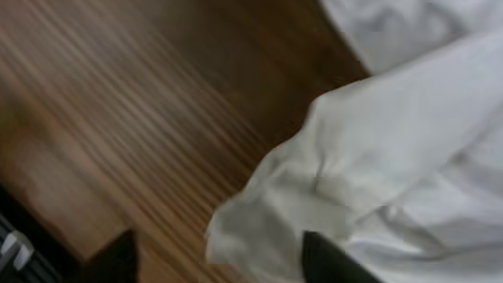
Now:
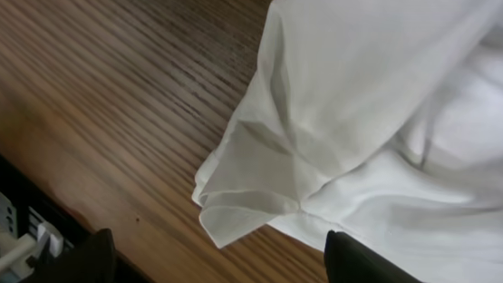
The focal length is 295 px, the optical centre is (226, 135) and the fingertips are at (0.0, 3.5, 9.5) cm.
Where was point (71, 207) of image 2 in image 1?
[47, 219]
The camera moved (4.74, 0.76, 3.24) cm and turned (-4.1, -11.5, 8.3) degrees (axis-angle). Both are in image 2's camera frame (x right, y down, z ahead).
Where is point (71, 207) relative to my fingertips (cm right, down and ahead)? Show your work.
Match in image 1: (47, 219)
Lens distortion: small
With the camera's turn undone = (47, 219) rotated by (4.1, 11.5, -8.3) degrees = (133, 209)
Parallax in x = 133 − 71 = 62 px
Pixels from centre = 133 − 226 = -93 px
Depth = (focal length × move right − pixels from centre × move ahead) / parallax = (295 × 4.74 − (-93) × 3.24) / 62 = (1398.3 − (-301.32)) / 62 = 1699.62 / 62 = 27.4 cm
Right of the camera ≈ -14.6 cm
Down from the camera ≈ 6.7 cm
From the fingertips = (right, down, depth) − fingertips = (-14.6, 6.7, 27.4) − (0.0, 3.5, 9.5) = (-14.6, 3.2, 17.9) cm
Between the fingers? no
